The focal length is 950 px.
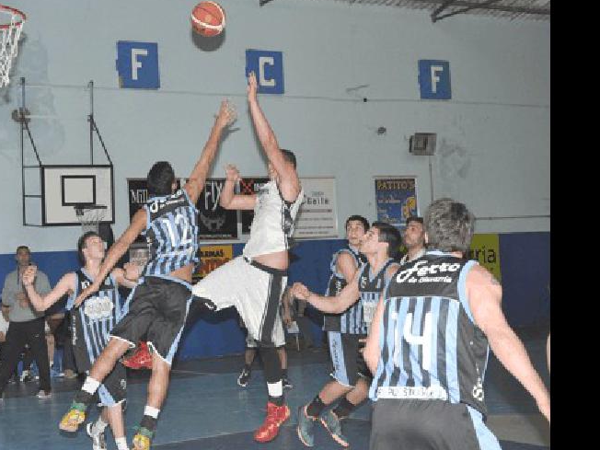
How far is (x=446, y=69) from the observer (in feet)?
61.8

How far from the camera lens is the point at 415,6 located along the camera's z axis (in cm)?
1841

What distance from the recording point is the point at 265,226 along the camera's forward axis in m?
7.69

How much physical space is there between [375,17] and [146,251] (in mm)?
8846

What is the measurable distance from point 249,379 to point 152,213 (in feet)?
18.8

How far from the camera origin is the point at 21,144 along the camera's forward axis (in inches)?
559

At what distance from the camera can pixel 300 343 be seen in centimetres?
1618

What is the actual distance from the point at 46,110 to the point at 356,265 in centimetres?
739

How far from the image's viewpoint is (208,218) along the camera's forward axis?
1579 cm

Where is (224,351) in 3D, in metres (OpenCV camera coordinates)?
(-1.27, 2.12, 15.82)

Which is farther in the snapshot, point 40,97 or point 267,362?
point 40,97

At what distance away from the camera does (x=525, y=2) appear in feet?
63.1

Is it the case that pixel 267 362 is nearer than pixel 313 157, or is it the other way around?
pixel 267 362

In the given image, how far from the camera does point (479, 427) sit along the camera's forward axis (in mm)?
3974

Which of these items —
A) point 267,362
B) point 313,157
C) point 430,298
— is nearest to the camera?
point 430,298

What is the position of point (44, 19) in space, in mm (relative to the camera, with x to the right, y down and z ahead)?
(-3932, -3169, 14401)

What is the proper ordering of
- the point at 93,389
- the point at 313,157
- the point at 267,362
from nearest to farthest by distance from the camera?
the point at 93,389 → the point at 267,362 → the point at 313,157

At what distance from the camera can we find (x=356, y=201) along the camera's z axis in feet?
57.5

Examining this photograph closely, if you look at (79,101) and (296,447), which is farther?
(79,101)

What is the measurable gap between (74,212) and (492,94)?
30.3 ft

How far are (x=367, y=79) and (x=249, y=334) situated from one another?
10722 mm

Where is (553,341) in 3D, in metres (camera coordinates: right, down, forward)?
(0.56, 0.26, 2.15)

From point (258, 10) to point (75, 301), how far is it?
33.1ft
